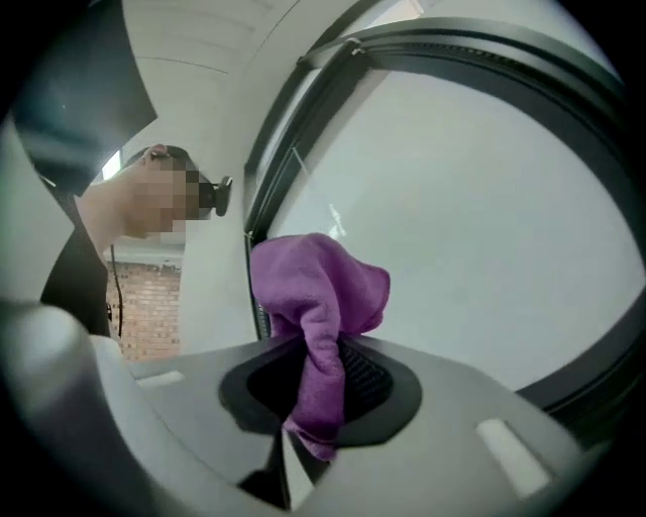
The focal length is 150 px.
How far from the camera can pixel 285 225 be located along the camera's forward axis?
22.15 inches

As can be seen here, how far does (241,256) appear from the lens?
67.9 cm

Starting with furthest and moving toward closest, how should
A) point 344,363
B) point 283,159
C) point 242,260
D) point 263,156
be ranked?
point 263,156 > point 242,260 > point 283,159 > point 344,363

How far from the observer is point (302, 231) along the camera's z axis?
18.60 inches

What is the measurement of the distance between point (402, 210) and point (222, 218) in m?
0.862

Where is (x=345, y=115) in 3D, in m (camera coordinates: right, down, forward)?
(0.061, -0.412, 0.347)

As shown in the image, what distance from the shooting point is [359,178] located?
314 millimetres

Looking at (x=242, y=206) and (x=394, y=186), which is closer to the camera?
(x=394, y=186)

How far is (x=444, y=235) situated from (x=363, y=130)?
1.017 ft

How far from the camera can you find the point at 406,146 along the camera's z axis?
0.232 meters

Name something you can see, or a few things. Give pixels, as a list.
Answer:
- cloth (317, 287)

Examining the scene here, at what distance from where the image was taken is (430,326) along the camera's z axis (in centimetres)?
19.6

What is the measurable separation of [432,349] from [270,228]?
702 millimetres

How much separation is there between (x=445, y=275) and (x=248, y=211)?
2.362 ft

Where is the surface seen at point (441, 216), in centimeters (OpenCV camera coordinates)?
(17.8, -6.1, 19.5)

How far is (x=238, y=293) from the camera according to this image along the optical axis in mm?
574

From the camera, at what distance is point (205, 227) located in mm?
644

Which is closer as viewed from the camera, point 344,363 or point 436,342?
point 344,363
